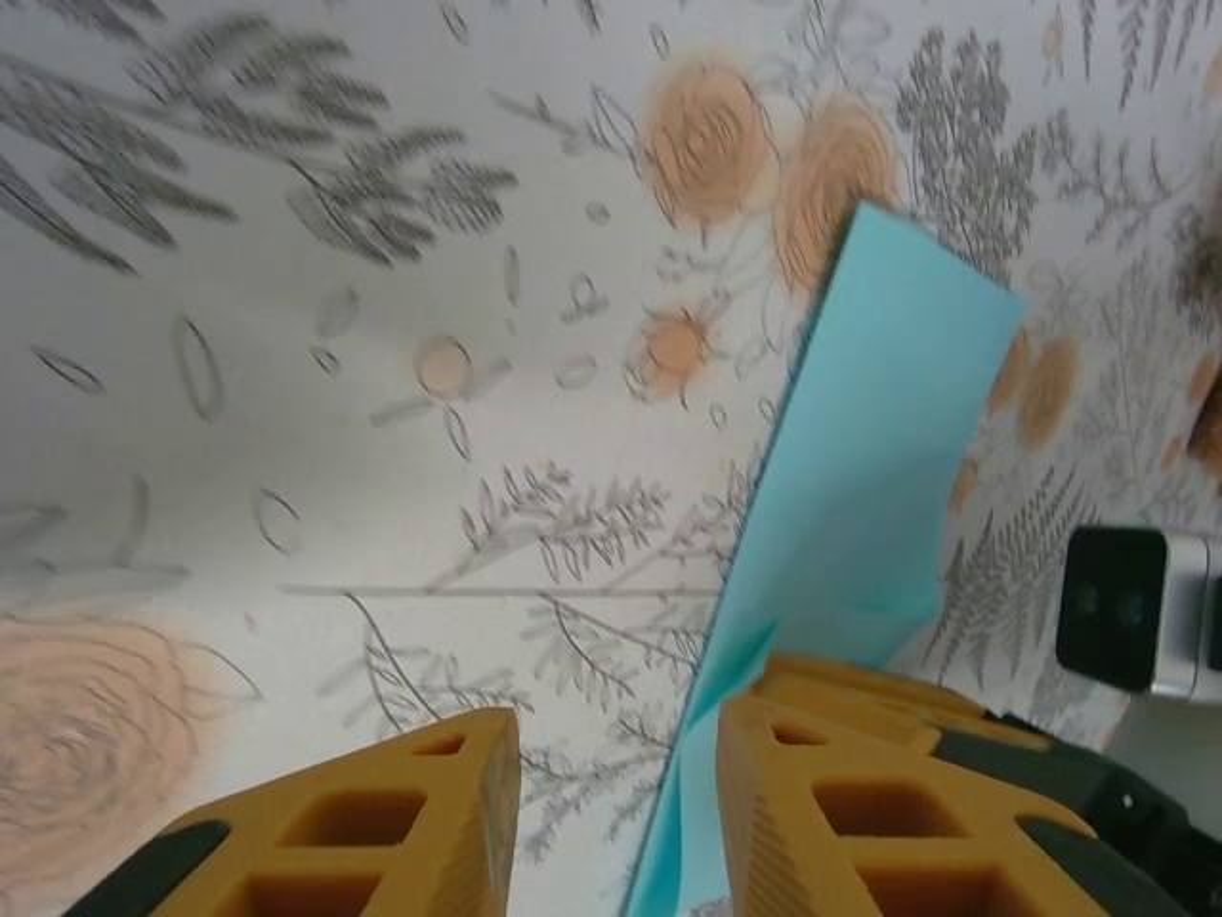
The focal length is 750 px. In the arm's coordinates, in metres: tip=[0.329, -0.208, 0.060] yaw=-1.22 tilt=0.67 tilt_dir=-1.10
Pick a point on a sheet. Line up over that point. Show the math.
Sheet: pixel (405, 314)
Where the gripper would land: (439, 582)
Offset right in the picture ≈ -0.001 m
Offset up in the picture ≈ 0.046 m
Picture right, in the arm's axes = (cos(yaw), sin(yaw)) = (cos(-1.22), sin(-1.22)) = (0.344, -0.939)
Picture up, in the arm's axes = (-sin(yaw), cos(yaw)) = (0.939, 0.344)
Move = offset right × picture right + offset up × picture up = -0.001 × (0.344, -0.939) + 0.046 × (0.939, 0.344) = (0.043, 0.017) m
New position = tip + move = (0.329, -0.208) + (0.043, 0.017) = (0.372, -0.191) m
Distance to move = √(0.043² + 0.017²) = 0.046 m
Lined up before the move (within 0.02 m)? 0.046 ≥ 0.02, so no
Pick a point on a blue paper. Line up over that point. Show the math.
Blue paper: pixel (833, 574)
Where the gripper would land: (439, 582)
Offset right in the picture ≈ 0.115 m
Offset up in the picture ≈ -0.041 m
Picture right, in the arm's axes = (cos(yaw), sin(yaw)) = (cos(-1.22), sin(-1.22)) = (0.344, -0.939)
Picture up, in the arm's axes = (-sin(yaw), cos(yaw)) = (0.939, 0.344)
Move = offset right × picture right + offset up × picture up = 0.115 × (0.344, -0.939) + (-0.041) × (0.939, 0.344) = (0.001, -0.122) m
New position = tip + move = (0.329, -0.208) + (0.001, -0.122) = (0.330, -0.330) m
Distance to move = √(0.001² + (-0.122)²) = 0.122 m
Lined up before the move (within 0.02 m)? 0.122 ≥ 0.02, so no
